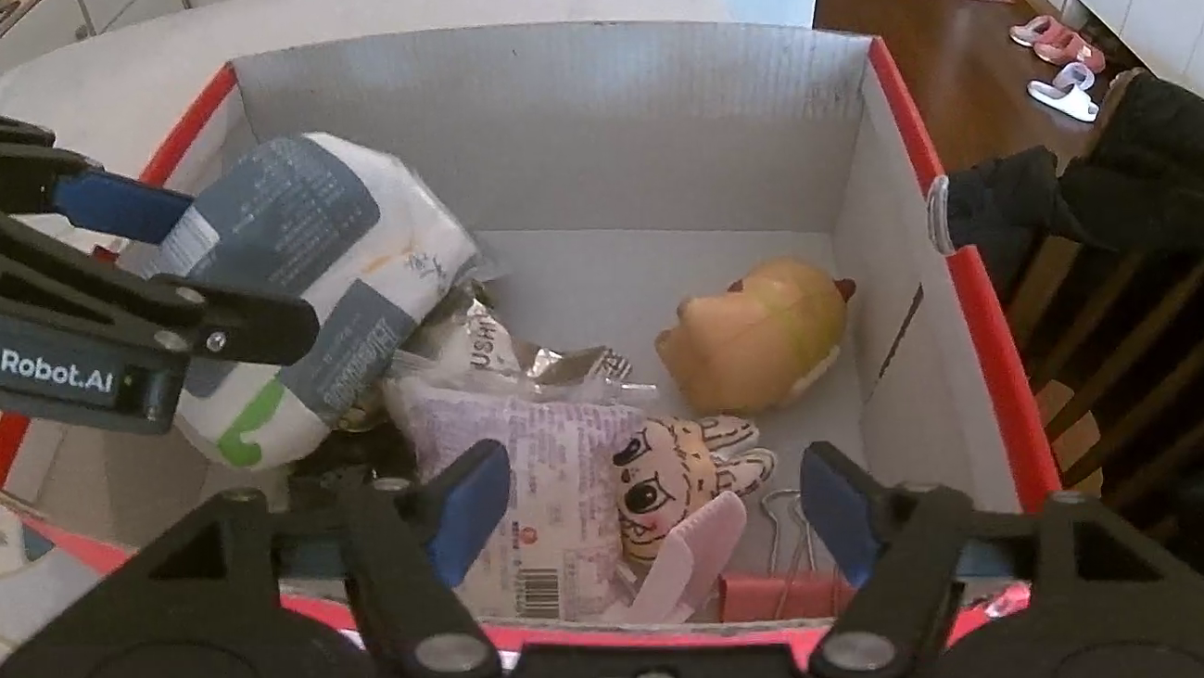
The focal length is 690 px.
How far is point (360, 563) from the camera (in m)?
0.071
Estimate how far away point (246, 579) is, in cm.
6.2
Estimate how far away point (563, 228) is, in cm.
32.5
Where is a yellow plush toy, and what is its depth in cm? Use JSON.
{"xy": [742, 351], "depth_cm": 23.0}
